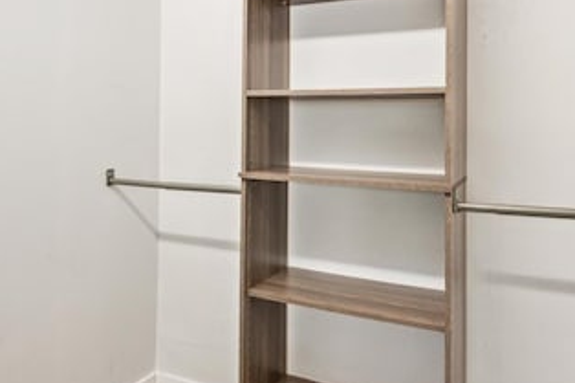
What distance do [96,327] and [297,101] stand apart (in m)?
1.25

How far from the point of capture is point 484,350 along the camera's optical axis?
2.06 m

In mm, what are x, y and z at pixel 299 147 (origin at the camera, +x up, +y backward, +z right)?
(186, -2214, 40)

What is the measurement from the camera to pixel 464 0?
188 cm

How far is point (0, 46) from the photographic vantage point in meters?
1.71

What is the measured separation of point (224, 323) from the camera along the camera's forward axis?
249cm

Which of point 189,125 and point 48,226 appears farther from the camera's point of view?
point 189,125

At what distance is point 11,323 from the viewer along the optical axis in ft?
6.12

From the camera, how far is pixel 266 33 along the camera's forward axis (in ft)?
6.49

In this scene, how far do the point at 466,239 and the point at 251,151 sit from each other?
815 mm

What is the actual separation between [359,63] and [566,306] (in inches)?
42.2

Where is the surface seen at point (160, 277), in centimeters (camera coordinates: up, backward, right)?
(-40, -260, -62)

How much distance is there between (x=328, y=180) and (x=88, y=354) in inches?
49.7

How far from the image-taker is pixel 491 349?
2.05m

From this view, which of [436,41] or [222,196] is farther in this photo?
[222,196]

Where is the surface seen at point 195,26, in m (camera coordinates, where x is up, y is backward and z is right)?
(0.76, -2.40, -0.43)

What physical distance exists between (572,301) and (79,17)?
2.02 meters

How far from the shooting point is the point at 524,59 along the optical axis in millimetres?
1898

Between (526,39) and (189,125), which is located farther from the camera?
(189,125)

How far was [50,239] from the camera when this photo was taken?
78.4 inches

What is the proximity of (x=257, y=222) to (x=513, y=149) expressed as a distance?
0.92 m
